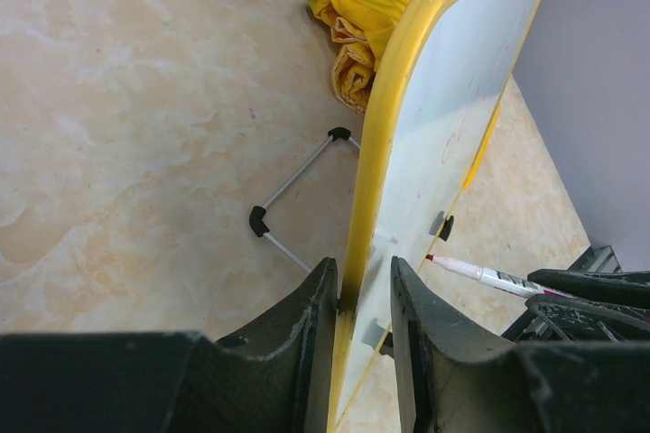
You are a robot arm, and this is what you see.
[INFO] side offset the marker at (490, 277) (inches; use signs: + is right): 2.9
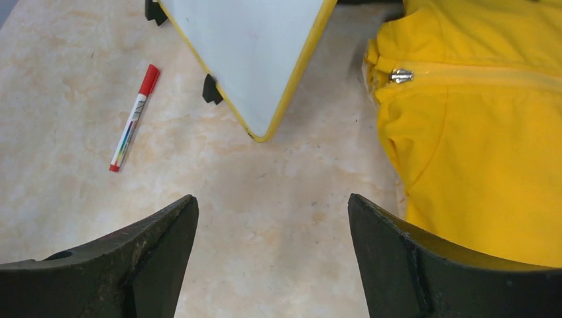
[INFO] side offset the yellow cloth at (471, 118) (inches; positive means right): 5.5
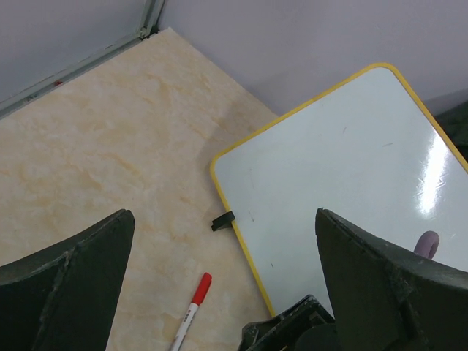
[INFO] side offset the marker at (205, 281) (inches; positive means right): -0.9
